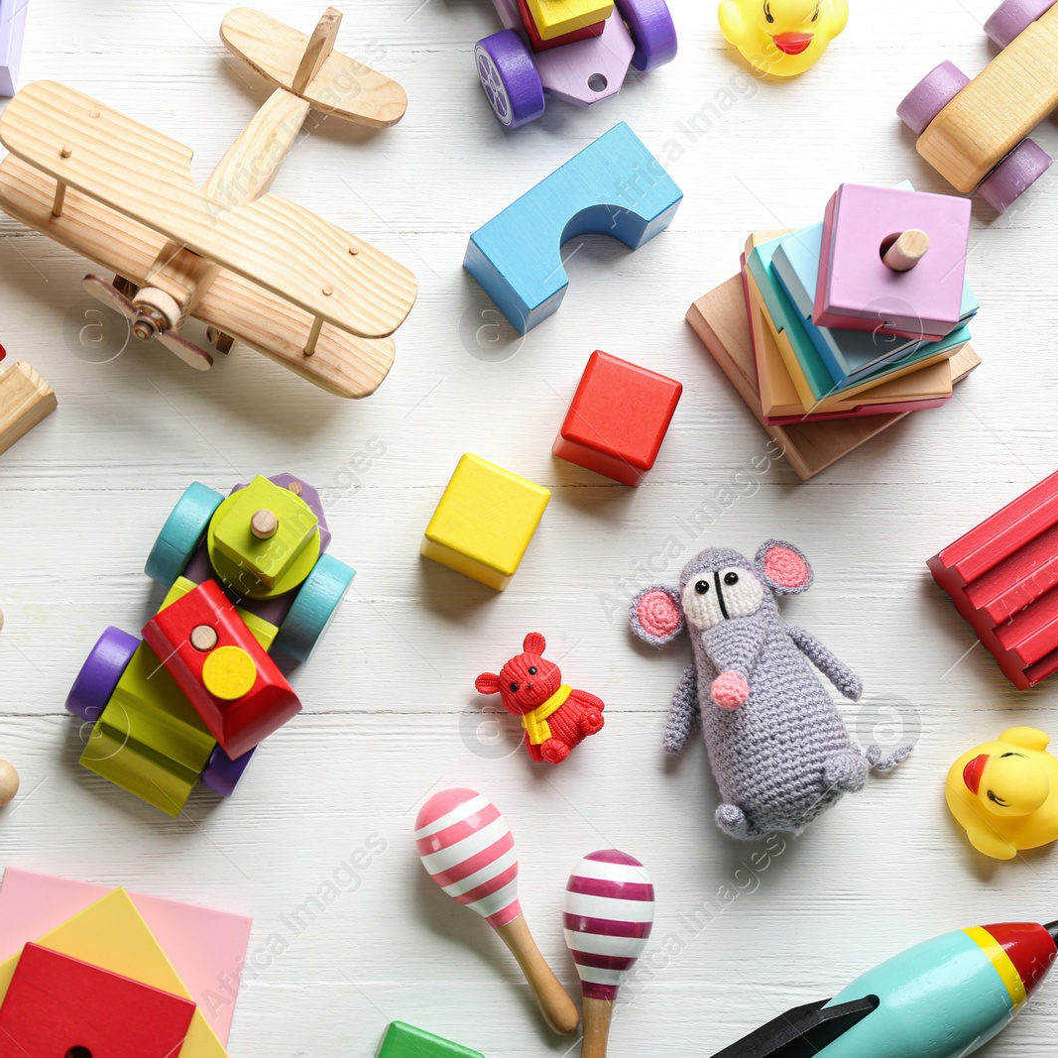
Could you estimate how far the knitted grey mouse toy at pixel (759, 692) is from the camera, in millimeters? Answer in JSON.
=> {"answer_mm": 549}
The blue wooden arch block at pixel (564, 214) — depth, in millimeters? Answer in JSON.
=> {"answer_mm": 586}
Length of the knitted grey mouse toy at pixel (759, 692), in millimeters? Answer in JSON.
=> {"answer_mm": 94}
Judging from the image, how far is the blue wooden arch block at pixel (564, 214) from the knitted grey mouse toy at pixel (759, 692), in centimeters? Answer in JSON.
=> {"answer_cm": 17.4}
